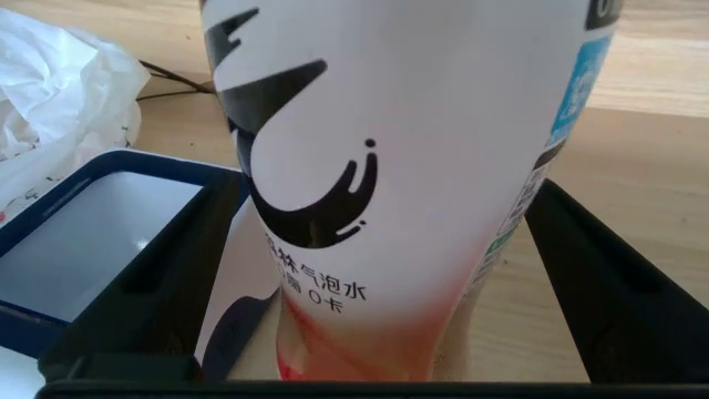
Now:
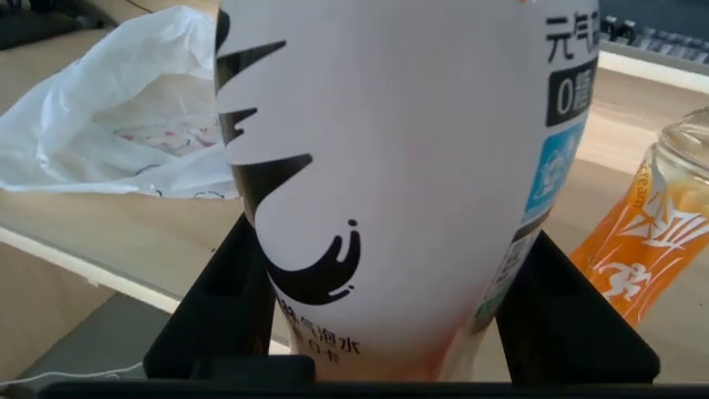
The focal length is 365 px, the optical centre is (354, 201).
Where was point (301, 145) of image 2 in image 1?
moved
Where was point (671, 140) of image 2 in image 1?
out of view
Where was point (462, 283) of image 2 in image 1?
moved
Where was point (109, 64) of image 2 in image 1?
out of view
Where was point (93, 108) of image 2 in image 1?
out of view
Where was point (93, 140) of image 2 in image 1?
out of view
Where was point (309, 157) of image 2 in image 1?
moved
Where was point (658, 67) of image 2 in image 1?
out of view
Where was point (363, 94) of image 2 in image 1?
out of view
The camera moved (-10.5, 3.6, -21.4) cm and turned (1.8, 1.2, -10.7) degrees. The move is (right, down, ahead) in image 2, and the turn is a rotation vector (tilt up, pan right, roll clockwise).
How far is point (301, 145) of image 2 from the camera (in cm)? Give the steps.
In image 1: it moved, so can't triangulate
Depth by eye ≈ 6.1 cm
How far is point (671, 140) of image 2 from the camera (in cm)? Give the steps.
In image 1: out of view, so can't triangulate
Depth by eye ≈ 24.4 cm
